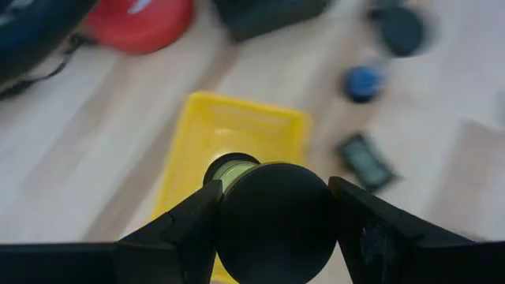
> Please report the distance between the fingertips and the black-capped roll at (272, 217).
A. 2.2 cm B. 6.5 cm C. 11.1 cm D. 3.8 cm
A. 2.2 cm
